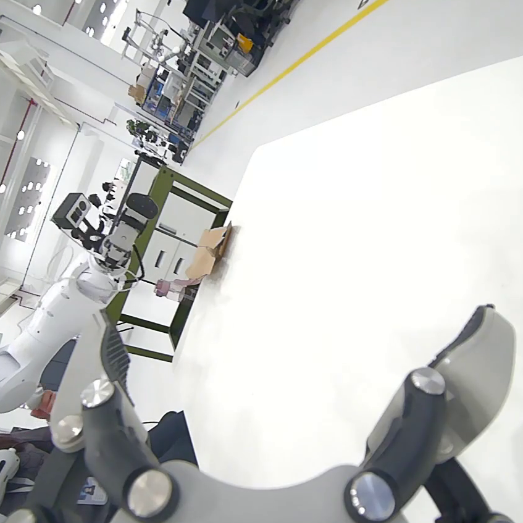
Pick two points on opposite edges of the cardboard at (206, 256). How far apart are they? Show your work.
Real size ≈ 13.3 cm
Endpoints: (197, 278), (220, 227)
Apparent size = sqrt((220 - 197)^2 + (278 - 227)^2) = 56 px
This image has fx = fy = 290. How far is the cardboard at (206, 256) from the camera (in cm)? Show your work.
Depth = focal length * real size / apparent size = 290 * 13.3 / 56 = 68.9 cm
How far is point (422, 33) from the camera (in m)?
1.33
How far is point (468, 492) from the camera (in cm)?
7.3
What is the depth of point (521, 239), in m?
0.19
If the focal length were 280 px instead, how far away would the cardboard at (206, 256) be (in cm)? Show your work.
Depth = focal length * real size / apparent size = 280 * 13.3 / 56 = 66.5 cm
